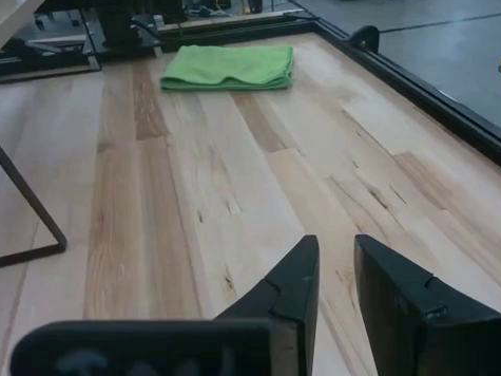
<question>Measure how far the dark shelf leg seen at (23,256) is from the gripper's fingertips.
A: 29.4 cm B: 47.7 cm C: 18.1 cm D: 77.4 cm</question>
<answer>A</answer>
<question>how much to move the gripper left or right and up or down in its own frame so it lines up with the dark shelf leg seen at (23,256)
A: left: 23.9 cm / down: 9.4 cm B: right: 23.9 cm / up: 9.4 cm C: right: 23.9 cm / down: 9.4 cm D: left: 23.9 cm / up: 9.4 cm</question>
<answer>A</answer>
